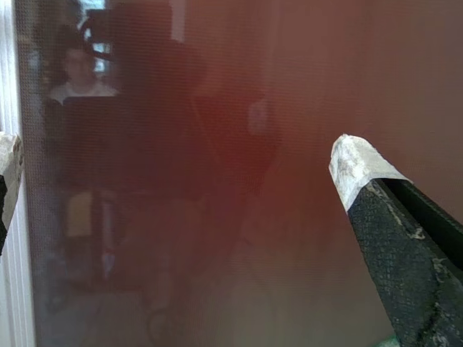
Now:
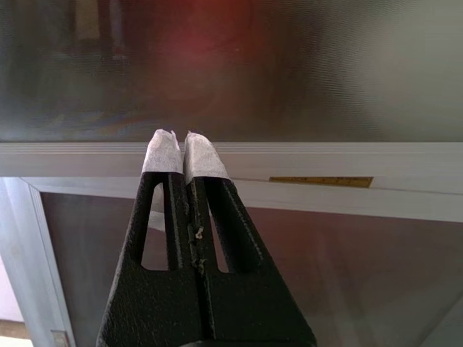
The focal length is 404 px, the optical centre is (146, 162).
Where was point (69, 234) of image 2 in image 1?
out of view
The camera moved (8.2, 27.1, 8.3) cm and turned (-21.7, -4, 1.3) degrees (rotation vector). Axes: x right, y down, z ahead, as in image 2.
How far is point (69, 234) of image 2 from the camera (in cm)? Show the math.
Match in image 1: out of view, so can't triangulate
Depth by eye: about 45.1 cm
